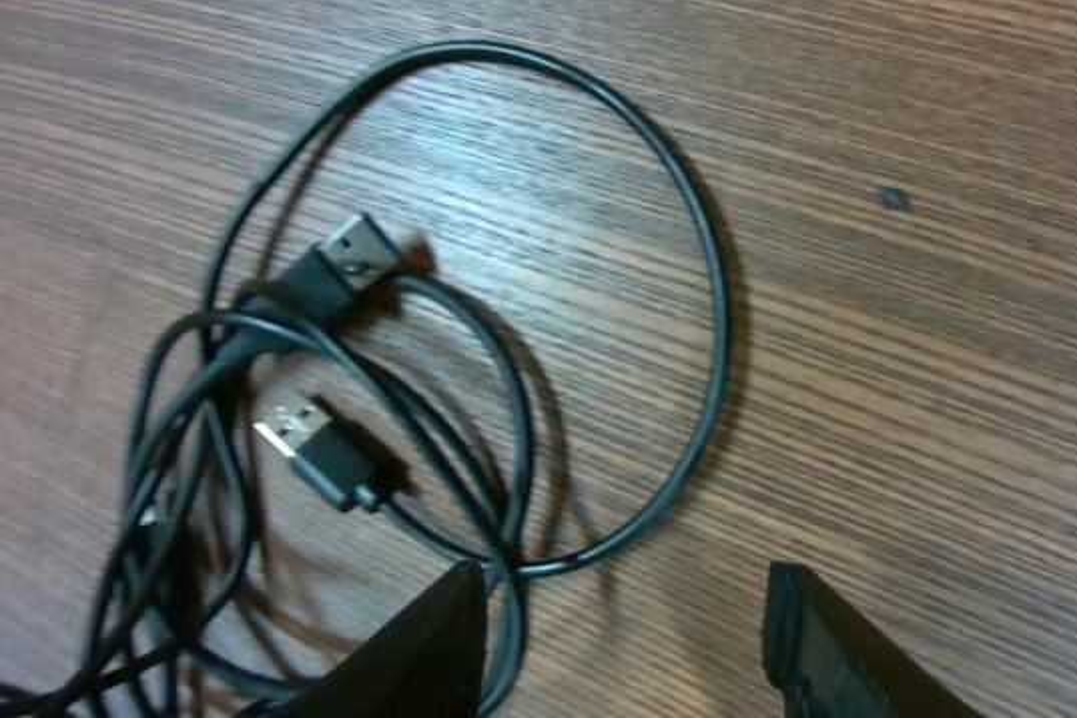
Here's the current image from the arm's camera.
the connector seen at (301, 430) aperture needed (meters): 0.013
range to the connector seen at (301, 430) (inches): 5.7
